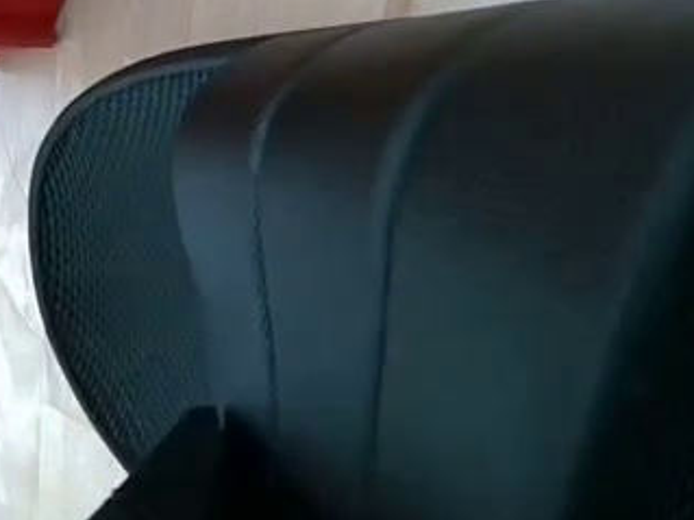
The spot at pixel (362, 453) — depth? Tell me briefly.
Close to 75 millimetres.
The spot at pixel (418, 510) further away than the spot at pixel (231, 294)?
no
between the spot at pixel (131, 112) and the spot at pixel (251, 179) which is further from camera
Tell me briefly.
The spot at pixel (131, 112), by depth.
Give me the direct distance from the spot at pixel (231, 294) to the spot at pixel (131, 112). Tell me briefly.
Around 41 millimetres.
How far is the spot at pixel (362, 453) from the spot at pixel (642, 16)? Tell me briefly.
About 50 millimetres.
